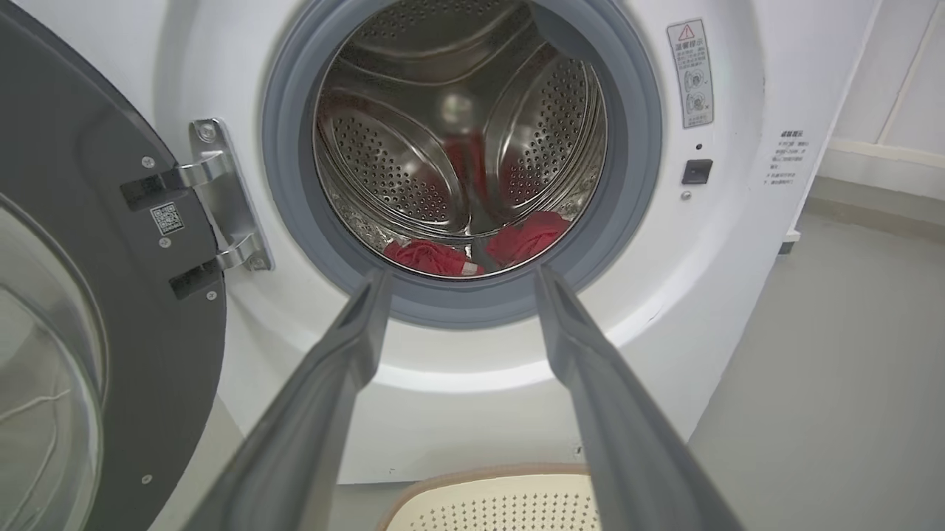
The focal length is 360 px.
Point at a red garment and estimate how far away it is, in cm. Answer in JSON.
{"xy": [428, 257], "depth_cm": 63.6}
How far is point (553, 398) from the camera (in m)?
0.450
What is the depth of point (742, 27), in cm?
25.5
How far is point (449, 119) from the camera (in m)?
0.673
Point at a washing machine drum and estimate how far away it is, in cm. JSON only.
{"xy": [461, 135], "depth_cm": 69.1}
